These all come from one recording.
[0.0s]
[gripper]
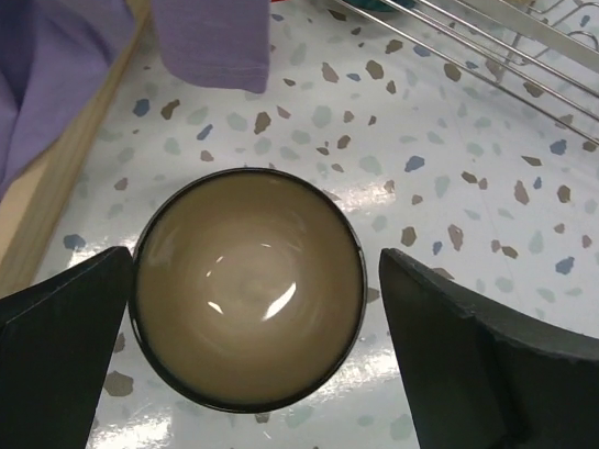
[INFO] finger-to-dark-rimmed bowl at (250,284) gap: 12.1 centimetres
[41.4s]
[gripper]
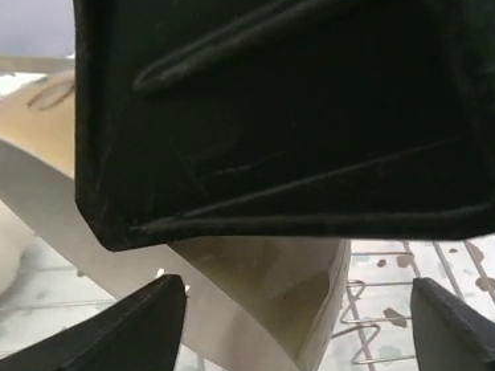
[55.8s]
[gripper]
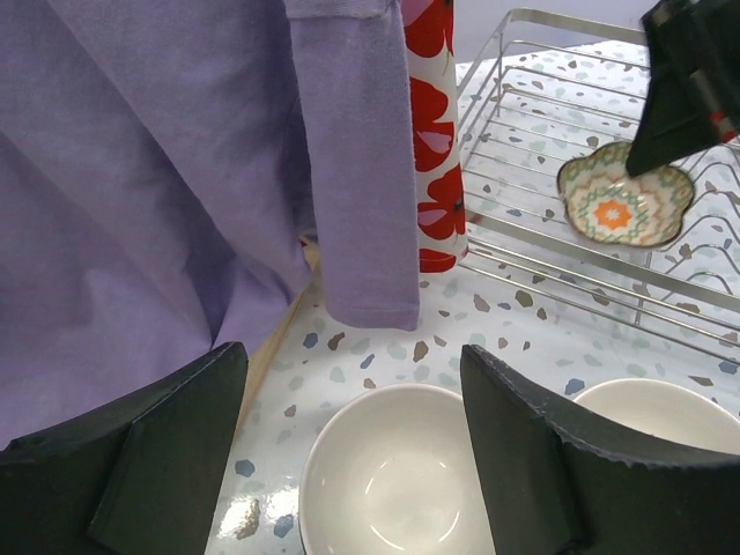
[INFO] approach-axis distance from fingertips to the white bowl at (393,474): 1.6 centimetres
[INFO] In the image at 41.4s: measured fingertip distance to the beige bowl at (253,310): 3.5 centimetres
